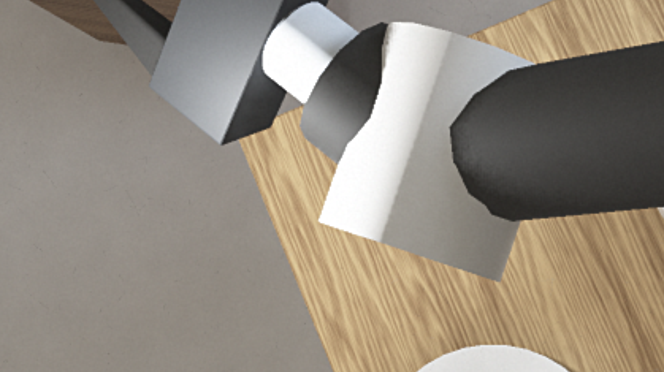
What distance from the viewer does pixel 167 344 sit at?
2.01 metres

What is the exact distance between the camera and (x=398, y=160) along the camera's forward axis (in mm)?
606

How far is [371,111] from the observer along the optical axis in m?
0.63

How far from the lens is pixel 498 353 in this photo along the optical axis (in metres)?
1.03
